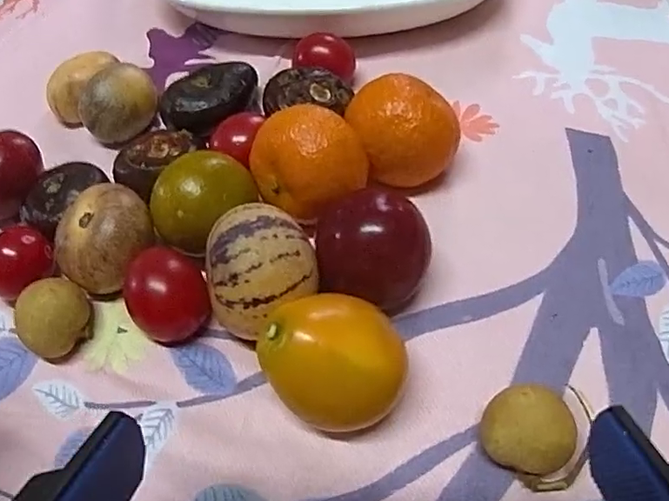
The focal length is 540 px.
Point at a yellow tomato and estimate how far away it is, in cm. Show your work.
Position in the image: (333, 359)
Edges: (295, 300), (376, 422)
Size in pixels = sqrt((376 - 295)^2 + (422 - 300)^2) = 146 px
Physical size: about 4.0 cm
Distance from the camera = focal length * physical size / size in pixels = 540 * 4.0 / 146 = 14.8 cm
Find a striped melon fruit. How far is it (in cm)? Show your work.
Position in the image: (261, 261)
Edges: (211, 299), (302, 227)
Size in pixels = sqrt((302 - 211)^2 + (299 - 227)^2) = 116 px
Physical size: about 3.5 cm
Distance from the camera = focal length * physical size / size in pixels = 540 * 3.5 / 116 = 16.3 cm
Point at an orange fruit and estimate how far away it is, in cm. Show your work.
Position in the image: (406, 127)
Edges: (382, 75), (429, 181)
Size in pixels = sqrt((429 - 382)^2 + (181 - 75)^2) = 116 px
Physical size: about 4.6 cm
Distance from the camera = focal length * physical size / size in pixels = 540 * 4.6 / 116 = 21.4 cm
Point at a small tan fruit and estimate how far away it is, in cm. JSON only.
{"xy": [68, 80], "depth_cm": 23.9}
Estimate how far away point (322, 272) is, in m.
0.17
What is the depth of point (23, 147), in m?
0.20
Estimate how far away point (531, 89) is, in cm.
26.9
